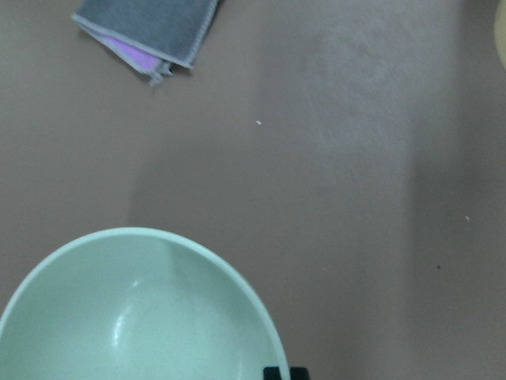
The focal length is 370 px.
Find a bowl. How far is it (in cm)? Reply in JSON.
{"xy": [127, 304], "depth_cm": 21.3}
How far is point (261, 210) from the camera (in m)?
0.309
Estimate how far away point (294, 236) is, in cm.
30.1
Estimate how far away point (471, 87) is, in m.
0.296
